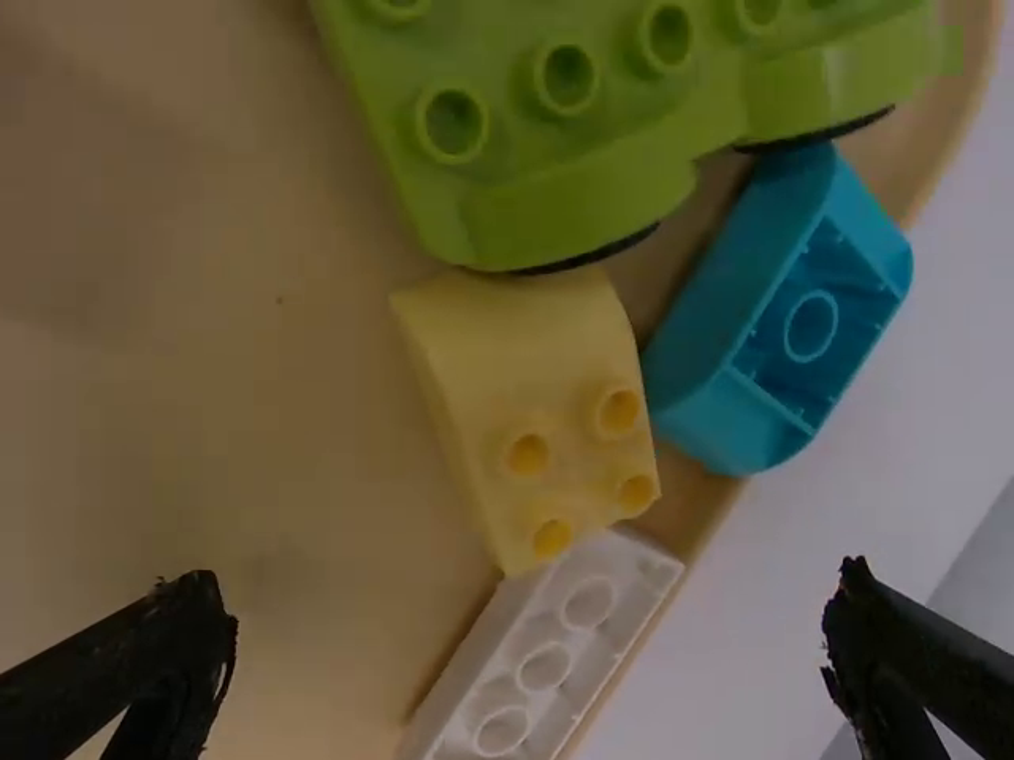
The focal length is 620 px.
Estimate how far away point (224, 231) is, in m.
0.088
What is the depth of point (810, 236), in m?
0.106
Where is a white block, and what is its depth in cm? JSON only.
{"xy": [539, 635], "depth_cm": 12.2}
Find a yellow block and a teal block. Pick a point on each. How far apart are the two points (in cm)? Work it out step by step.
Yellow block: pixel (477, 372), depth ≈ 9.1 cm
Teal block: pixel (729, 317), depth ≈ 10.6 cm
Difference across the image ≈ 4.3 cm
Depth difference = 10.6 - 9.1 = 1.5 cm
Straight-line distance = √(difference across the image² + depth difference²) = √(4.3² + 1.5²) = 4.6 cm
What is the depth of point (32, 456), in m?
0.086
